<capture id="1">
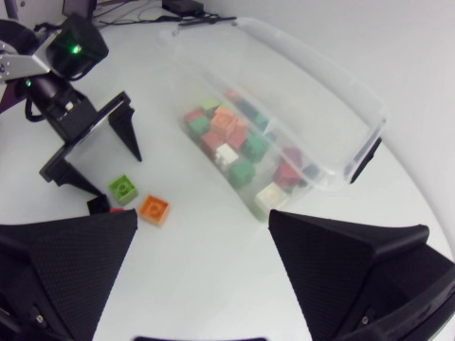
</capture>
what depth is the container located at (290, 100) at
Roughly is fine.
About 13 inches
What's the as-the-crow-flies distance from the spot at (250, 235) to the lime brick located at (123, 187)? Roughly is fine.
About 8 inches
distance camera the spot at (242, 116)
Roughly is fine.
About 7 inches
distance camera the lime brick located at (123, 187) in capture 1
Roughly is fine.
About 11 inches
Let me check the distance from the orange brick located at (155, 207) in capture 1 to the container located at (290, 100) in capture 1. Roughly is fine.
About 10 inches
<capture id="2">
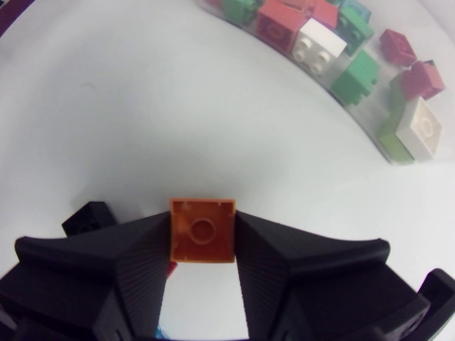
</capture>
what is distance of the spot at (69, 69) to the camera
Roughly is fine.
About 6 inches
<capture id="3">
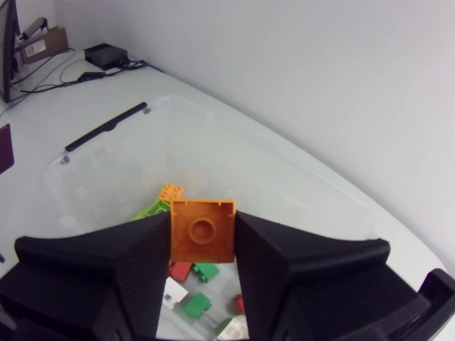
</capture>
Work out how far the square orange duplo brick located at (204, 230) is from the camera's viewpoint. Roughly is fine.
About 4 inches
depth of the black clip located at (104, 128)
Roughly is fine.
About 7 inches
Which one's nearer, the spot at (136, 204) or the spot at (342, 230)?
The spot at (342, 230)
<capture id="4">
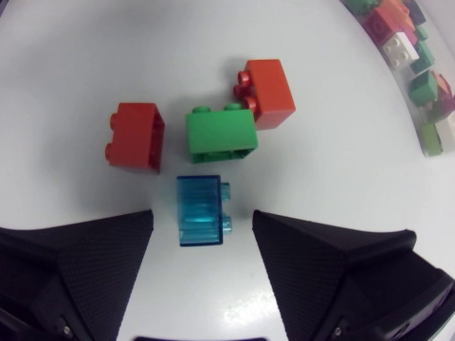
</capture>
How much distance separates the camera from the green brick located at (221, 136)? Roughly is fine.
About 4 inches
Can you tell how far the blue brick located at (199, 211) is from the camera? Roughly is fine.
About 4 inches
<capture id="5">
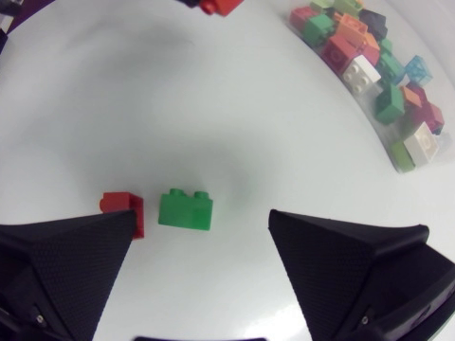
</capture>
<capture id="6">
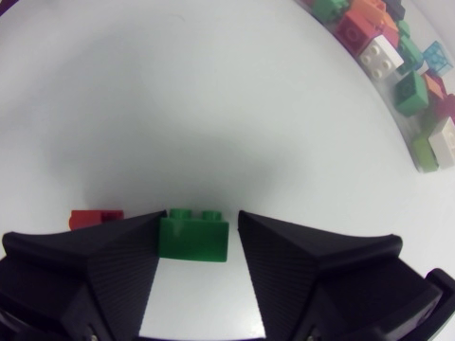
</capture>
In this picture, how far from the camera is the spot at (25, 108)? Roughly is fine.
About 5 inches
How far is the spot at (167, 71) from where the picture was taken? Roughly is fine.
About 6 inches
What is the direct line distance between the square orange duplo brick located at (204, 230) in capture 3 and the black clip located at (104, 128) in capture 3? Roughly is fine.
About 6 inches
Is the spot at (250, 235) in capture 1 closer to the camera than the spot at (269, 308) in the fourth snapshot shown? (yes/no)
No
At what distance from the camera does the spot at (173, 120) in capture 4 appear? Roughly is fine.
About 5 inches
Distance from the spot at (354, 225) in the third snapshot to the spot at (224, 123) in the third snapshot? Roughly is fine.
About 7 inches
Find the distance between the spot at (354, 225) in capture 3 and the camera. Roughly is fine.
About 7 inches
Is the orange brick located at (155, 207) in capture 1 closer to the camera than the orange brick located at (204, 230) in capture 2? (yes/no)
No
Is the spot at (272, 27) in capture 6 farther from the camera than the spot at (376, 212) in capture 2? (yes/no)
Yes
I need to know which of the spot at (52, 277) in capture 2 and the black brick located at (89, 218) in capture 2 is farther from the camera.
The black brick located at (89, 218) in capture 2
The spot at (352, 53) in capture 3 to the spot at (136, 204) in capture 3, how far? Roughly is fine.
About 18 inches
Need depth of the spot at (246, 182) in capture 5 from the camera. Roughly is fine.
About 6 inches
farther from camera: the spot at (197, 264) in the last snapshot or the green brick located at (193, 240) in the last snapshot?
The spot at (197, 264) in the last snapshot
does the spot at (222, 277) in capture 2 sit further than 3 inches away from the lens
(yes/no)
Yes
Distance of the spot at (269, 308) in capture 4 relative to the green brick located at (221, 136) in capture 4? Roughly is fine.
About 4 inches
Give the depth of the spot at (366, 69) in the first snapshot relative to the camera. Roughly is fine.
About 17 inches
